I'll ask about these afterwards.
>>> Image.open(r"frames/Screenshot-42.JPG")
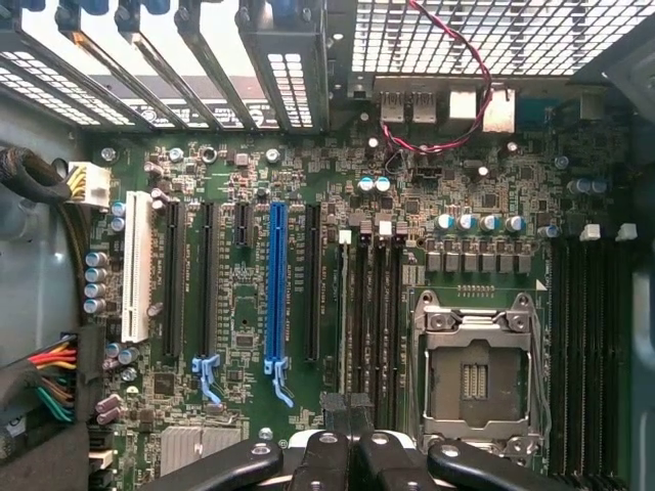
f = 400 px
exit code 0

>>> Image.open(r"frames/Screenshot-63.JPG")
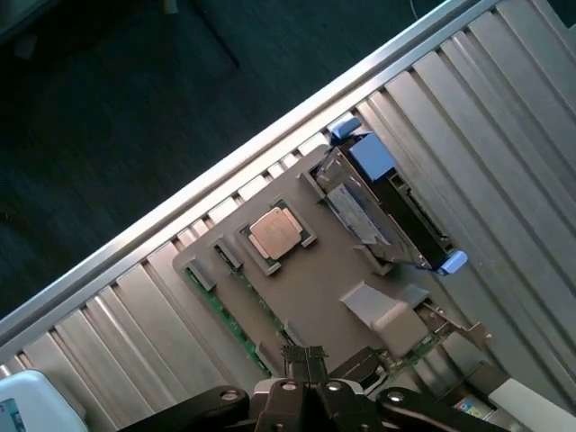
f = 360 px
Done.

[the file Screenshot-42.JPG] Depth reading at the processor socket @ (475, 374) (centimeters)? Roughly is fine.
The processor socket @ (475, 374) is at a depth of 23 cm.

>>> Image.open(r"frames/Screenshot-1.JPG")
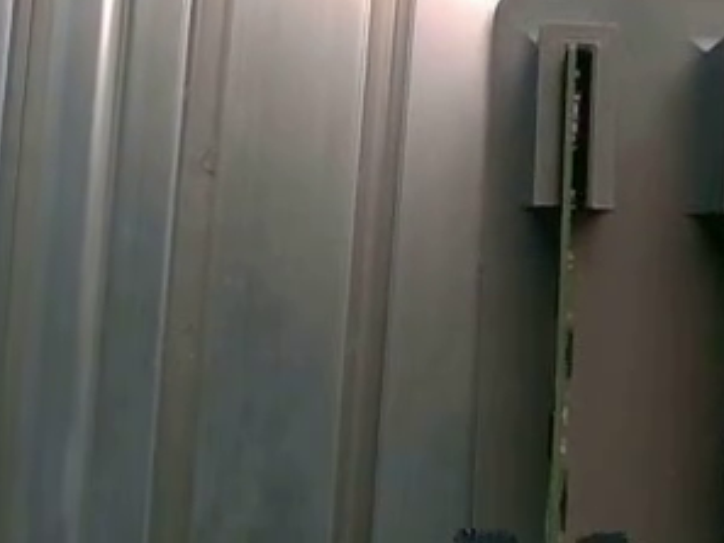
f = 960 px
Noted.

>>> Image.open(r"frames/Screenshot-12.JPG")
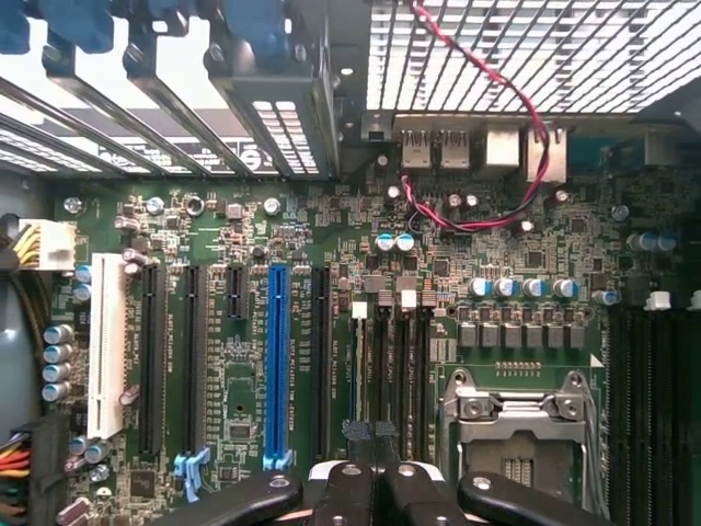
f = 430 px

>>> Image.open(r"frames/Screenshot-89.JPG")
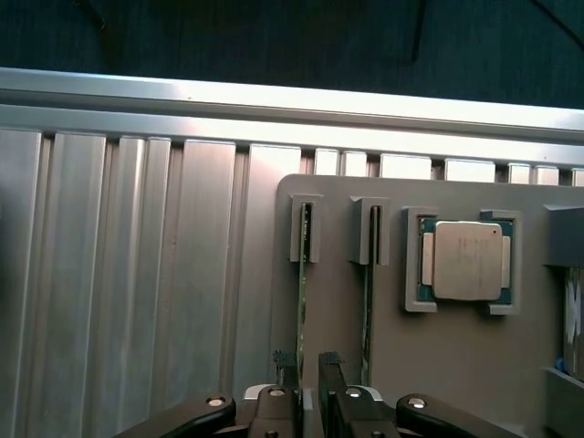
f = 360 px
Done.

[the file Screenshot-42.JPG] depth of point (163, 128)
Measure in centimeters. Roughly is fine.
The estimated depth of point (163, 128) from the camera is 24 cm.

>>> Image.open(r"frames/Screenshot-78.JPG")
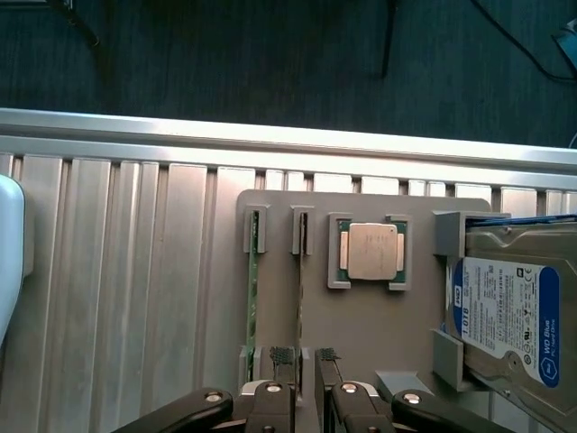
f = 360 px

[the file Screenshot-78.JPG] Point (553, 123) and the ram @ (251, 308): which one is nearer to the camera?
Of the ram @ (251, 308) and point (553, 123), the one nearer the lens is the ram @ (251, 308).

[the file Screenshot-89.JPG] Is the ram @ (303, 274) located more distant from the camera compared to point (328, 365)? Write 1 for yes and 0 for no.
1

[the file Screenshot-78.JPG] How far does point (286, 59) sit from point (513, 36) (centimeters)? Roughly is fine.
The distance separating point (513, 36) and point (286, 59) is roughly 81 cm.

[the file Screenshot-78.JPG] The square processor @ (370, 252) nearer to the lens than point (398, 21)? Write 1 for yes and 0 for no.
1

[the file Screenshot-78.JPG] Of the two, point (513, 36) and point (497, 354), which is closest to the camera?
When point (513, 36) and point (497, 354) are compared by distance to the camera, the closer is point (497, 354).

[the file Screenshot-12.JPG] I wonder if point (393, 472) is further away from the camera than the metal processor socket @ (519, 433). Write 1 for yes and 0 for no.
0

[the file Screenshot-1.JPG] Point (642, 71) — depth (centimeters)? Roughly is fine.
Seen from the camera, point (642, 71) lies at a depth of 20 cm.

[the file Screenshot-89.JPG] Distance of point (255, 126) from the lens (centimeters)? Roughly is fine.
The depth at point (255, 126) is 22 cm.

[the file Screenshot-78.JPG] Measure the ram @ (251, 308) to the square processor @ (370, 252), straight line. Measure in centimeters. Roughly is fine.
Taking depth into account, the ram @ (251, 308) and the square processor @ (370, 252) are 10 cm apart.

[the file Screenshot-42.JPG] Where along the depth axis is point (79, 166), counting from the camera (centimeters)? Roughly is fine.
In camera coordinates, point (79, 166) has a depth of 22 cm.

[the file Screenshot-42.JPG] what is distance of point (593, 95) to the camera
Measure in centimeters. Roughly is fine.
The depth at point (593, 95) is 22 cm.

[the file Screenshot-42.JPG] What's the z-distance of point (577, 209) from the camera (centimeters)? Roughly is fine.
Point (577, 209) is at a depth of 24 cm.

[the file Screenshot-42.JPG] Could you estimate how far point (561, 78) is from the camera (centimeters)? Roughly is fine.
The range from the camera to point (561, 78) is 20 cm.

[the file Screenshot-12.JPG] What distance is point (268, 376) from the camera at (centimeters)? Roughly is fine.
Looking through the camera, point (268, 376) is about 21 cm away.

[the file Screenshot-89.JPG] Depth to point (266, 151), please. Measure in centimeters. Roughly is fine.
Seen from the camera, point (266, 151) lies at a depth of 22 cm.

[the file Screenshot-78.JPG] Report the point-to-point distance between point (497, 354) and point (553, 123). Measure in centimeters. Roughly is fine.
A straight line from point (497, 354) to point (553, 123) would be 135 cm long.

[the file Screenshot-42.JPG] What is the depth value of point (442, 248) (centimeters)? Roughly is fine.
The camera's distance to point (442, 248) comes out to 24 cm.

